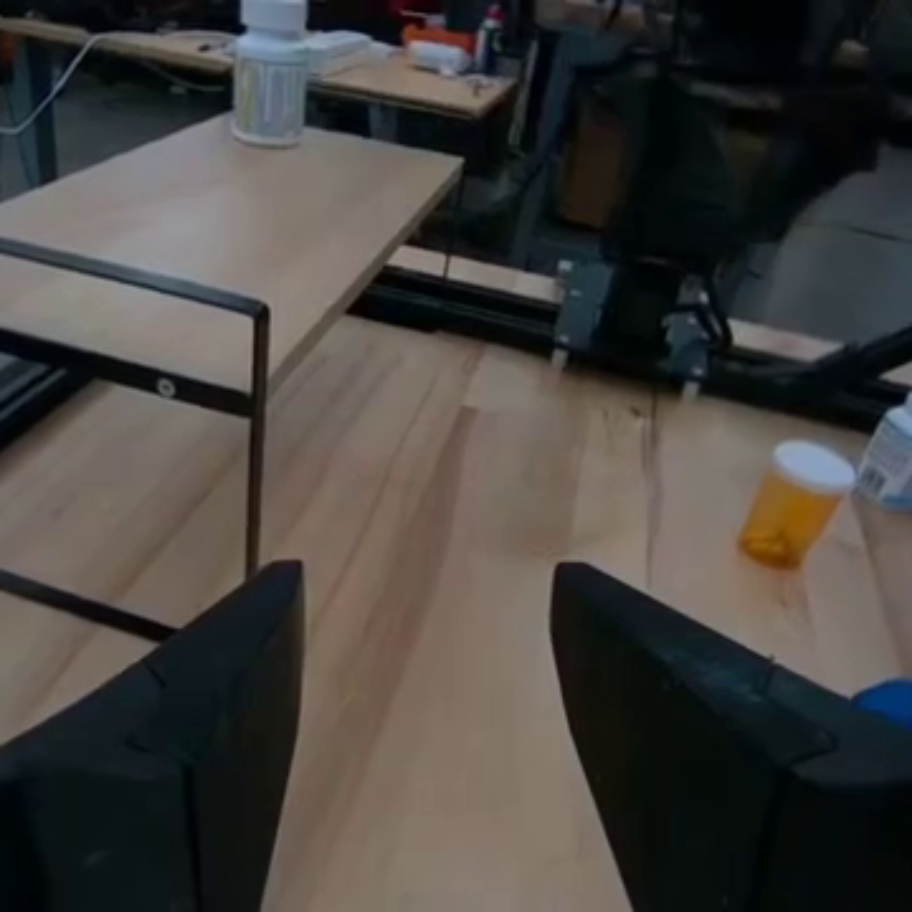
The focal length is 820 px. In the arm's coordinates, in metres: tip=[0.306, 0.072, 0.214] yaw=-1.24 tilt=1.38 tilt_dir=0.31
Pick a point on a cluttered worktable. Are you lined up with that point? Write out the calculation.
Cluttered worktable: at (472, 467)
Going straight down, the gripper lands: below the image
Error right in the image ≈ 0.081 m
Error up in the image ≈ 0.381 m
Image right, in the arm's axes = (cos(yaw), sin(yaw)) = (cos(-1.24), sin(-1.24)) = (0.325, -0.946)
Image up, in the arm's axes = (-sin(yaw), cos(yaw)) = (0.946, 0.325)
Move = error right × image right + error up × image up = 0.081 × (0.325, -0.946) + 0.381 × (0.946, 0.325) = (0.387, 0.047) m
Target = tip + move = (0.306, 0.072) + (0.387, 0.047) = (0.693, 0.119) m
Distance to move = √(0.387² + 0.047²) = 0.390 m
Lined up (within 0.02 m)? 0.390 ≥ 0.02, so no
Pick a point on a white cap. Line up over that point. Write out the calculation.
White cap: at (809, 464)
Going straight down, the gripper lands: below the image
Error right in the image ≈ 0.260 m
Error up in the image ≈ 0.318 m
Image right, in the arm's axes = (cos(yaw), sin(yaw)) = (cos(-1.24), sin(-1.24)) = (0.325, -0.946)
Image up, in the arm's axes = (-sin(yaw), cos(yaw)) = (0.946, 0.325)
Move = error right × image right + error up × image up = 0.260 × (0.325, -0.946) + 0.318 × (0.946, 0.325) = (0.385, -0.143) m
Target = tip + move = (0.306, 0.072) + (0.385, -0.143) = (0.691, -0.071) m
Distance to move = √(0.385² + (-0.143)²) = 0.411 m
Lined up before moving (within 0.02 m)? 0.411 ≥ 0.02, so no
